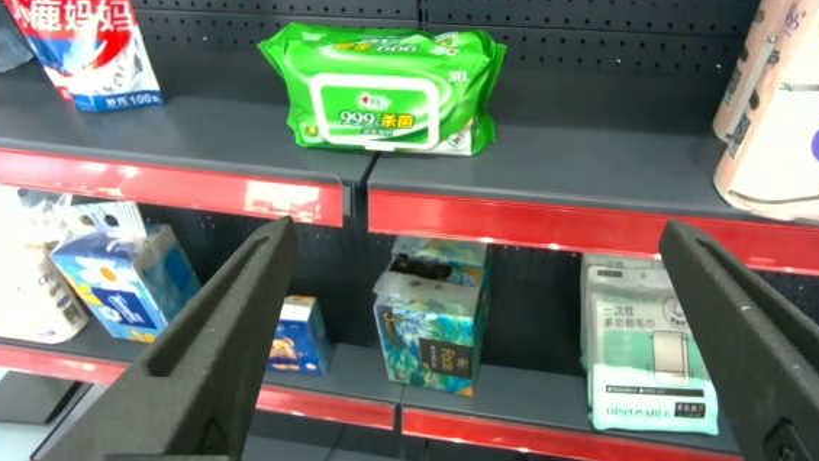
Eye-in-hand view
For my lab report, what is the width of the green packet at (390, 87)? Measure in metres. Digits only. 0.111
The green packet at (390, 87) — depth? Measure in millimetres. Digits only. 413
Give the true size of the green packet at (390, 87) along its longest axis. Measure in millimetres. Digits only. 185
